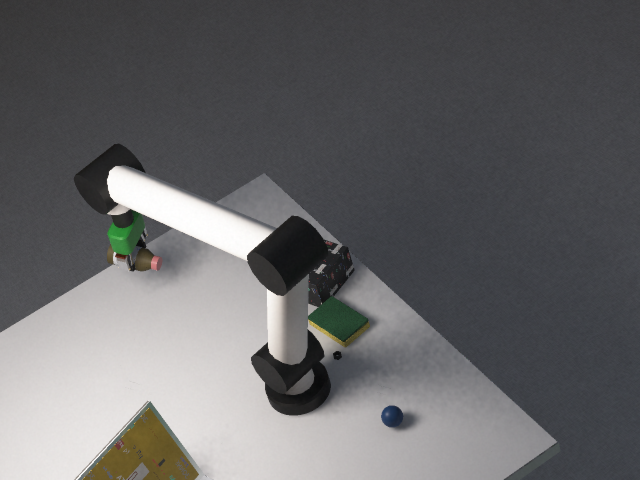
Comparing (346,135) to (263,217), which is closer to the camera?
(263,217)

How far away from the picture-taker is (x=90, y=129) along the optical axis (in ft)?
17.190

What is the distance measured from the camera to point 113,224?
3299 mm

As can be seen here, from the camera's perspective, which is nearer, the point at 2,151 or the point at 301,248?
the point at 301,248

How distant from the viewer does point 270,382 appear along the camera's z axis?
3.136m

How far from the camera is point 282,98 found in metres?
5.133

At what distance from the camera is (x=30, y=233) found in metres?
4.931

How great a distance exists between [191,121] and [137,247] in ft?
5.899

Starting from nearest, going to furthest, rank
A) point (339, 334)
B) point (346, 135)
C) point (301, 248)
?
point (301, 248), point (339, 334), point (346, 135)

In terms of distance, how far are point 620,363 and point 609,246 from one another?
0.420 metres

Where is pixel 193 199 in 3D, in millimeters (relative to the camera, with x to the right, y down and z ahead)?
(-236, -75, 2980)

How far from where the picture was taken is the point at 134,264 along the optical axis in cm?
338.6

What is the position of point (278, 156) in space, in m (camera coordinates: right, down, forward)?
(-0.128, -0.258, 4.932)

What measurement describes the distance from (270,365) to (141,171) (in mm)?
460

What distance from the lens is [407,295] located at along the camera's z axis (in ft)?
14.402

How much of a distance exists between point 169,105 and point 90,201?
6.811 feet

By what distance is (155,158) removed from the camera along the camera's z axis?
199.11 inches
